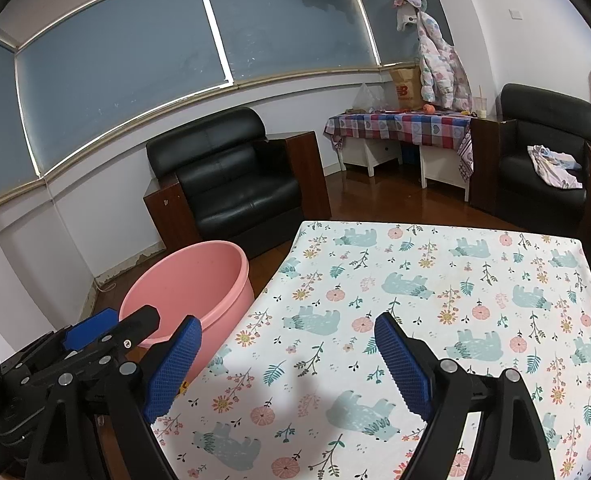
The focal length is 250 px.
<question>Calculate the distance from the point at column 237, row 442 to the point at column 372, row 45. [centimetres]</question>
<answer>Roughly 290.3cm.</answer>
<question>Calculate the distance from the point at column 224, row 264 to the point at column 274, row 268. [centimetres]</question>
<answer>Roughly 77.0cm.</answer>
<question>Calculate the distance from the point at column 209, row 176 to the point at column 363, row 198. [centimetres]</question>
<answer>Roughly 102.1cm.</answer>
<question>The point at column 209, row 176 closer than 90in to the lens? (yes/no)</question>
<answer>Yes.</answer>
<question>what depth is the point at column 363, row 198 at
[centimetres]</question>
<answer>Roughly 164.7cm.</answer>
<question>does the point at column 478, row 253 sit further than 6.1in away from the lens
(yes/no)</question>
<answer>Yes.</answer>
